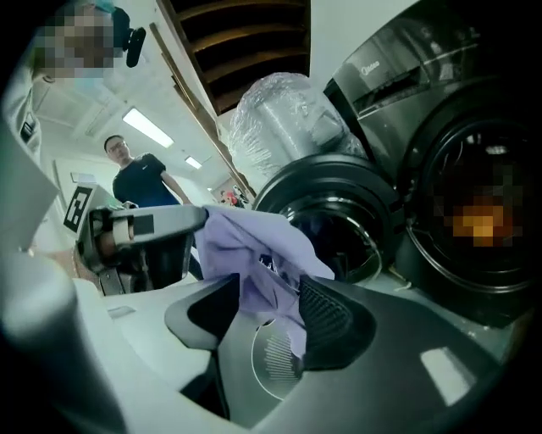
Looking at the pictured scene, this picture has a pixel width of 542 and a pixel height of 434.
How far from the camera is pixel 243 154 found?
64.3 cm

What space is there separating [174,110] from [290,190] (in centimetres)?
258.2

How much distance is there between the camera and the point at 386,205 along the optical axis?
9.61 inches

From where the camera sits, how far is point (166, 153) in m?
2.330

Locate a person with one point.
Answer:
(140, 183)

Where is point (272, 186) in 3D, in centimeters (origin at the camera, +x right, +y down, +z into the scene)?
(0.5, -7.1, 32.0)

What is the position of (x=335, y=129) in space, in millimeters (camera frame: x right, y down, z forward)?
(296, -384, 481)

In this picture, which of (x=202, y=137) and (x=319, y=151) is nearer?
(x=319, y=151)

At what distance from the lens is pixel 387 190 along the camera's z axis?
231 mm

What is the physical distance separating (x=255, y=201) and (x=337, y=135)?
490mm

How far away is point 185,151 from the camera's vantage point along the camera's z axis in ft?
9.245

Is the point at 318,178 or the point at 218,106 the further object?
the point at 218,106

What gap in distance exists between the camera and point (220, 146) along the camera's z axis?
3.952 ft

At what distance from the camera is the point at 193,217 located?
11.6 cm

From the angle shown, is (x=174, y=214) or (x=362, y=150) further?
(x=362, y=150)

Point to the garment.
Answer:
[259, 247]

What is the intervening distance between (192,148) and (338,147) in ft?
12.363

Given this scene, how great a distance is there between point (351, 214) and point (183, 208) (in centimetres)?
30.9

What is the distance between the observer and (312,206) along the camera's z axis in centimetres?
28.6
